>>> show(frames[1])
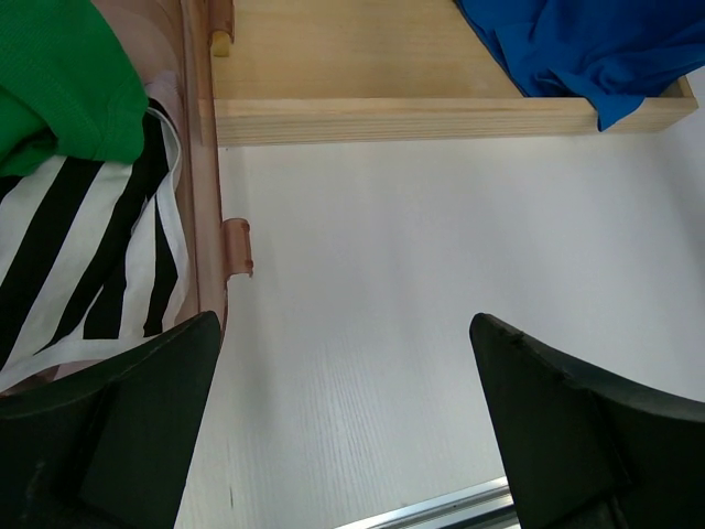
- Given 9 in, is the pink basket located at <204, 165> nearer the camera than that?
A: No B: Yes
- A
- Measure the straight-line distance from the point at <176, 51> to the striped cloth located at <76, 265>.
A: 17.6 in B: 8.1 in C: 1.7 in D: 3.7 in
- B
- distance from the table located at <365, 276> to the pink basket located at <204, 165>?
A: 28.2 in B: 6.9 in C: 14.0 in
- B
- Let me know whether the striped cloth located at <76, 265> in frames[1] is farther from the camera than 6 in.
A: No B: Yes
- B
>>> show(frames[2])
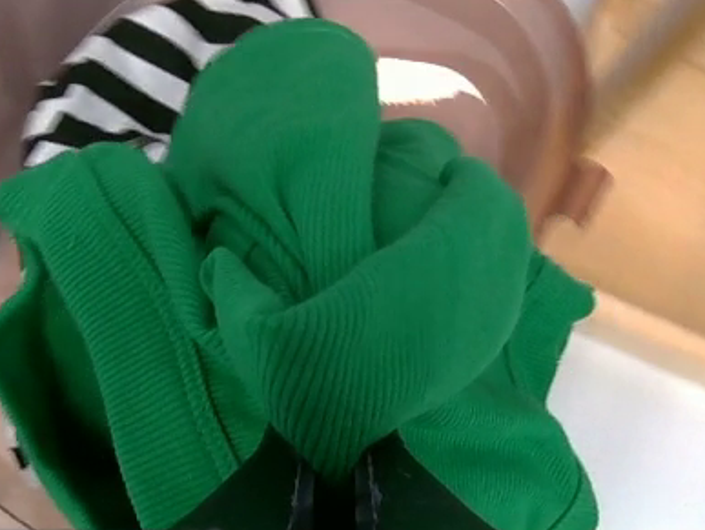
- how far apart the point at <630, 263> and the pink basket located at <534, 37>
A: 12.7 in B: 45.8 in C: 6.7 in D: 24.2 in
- C
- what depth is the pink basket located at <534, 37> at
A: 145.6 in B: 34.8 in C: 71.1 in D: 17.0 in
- D
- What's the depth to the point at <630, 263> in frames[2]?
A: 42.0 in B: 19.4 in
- B
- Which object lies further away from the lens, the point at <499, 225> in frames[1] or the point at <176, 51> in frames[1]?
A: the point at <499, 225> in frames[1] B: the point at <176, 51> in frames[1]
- A
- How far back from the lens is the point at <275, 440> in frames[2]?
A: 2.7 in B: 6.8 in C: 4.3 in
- C
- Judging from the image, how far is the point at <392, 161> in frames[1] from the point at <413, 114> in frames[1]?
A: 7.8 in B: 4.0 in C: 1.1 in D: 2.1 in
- D
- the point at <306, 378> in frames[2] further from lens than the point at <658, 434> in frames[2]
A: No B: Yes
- A
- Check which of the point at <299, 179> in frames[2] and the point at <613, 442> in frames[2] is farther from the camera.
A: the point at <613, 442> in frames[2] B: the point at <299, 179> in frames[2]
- A
